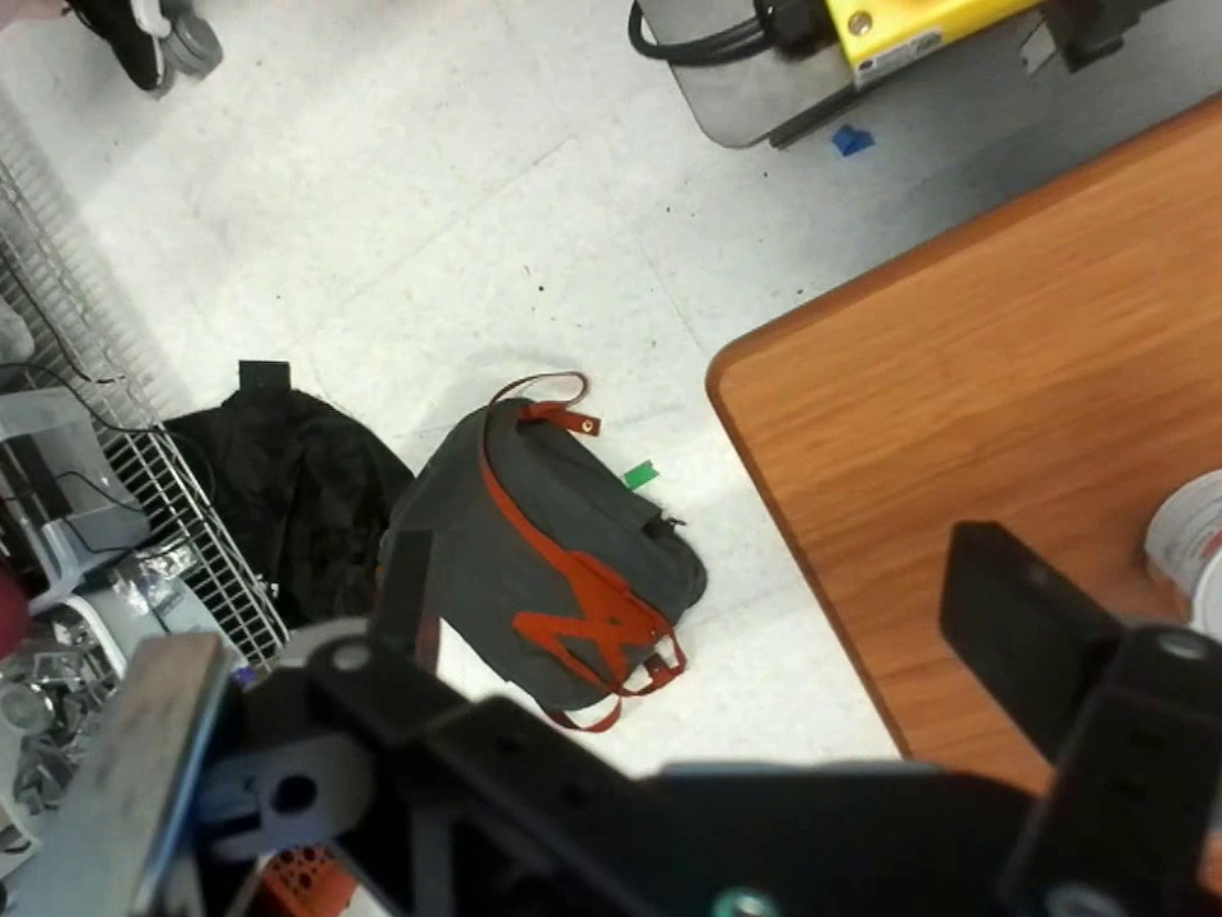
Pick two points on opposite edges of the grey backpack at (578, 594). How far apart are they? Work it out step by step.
Real size: about 44.6 cm
Edges: (453, 429), (651, 691)
Apparent size = sqrt((651 - 453)^2 + (691 - 429)^2) = 328 px
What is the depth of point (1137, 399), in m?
0.337
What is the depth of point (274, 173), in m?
1.260
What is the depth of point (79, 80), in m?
1.329
